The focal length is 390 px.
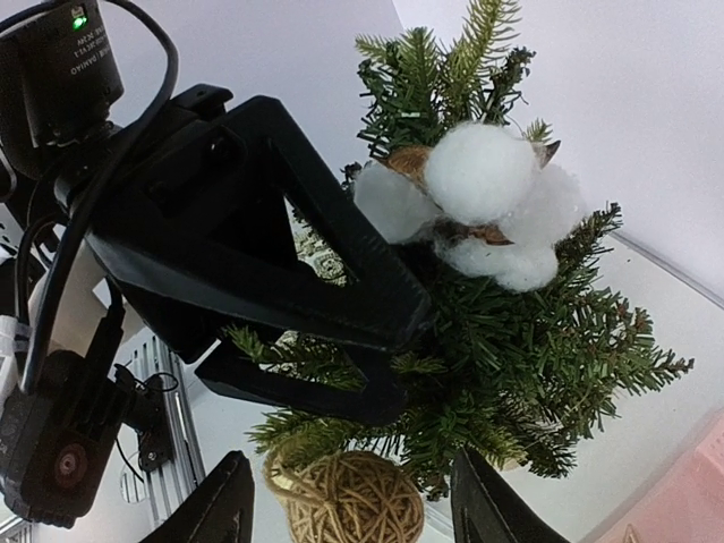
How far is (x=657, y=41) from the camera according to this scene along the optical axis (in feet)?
0.906

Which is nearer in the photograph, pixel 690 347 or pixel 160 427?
pixel 690 347

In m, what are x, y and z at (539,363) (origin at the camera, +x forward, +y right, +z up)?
(0.144, 0.072, -0.037)

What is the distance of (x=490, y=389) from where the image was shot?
0.148 m

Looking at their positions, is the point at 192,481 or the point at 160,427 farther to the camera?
the point at 160,427

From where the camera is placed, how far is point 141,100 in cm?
50.7

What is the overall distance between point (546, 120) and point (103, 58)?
57.3cm

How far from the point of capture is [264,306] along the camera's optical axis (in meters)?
0.078

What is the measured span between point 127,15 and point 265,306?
62.3 cm

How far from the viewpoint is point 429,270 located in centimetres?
14.8

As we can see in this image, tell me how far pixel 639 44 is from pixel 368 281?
44.5 cm

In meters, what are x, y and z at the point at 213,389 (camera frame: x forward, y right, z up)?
(0.143, -0.059, -0.047)

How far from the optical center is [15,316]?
93 mm

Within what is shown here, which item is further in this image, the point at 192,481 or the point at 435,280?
the point at 192,481

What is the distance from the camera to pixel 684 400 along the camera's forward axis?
0.319 m

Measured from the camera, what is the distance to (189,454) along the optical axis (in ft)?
1.768

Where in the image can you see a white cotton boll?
(487, 193)
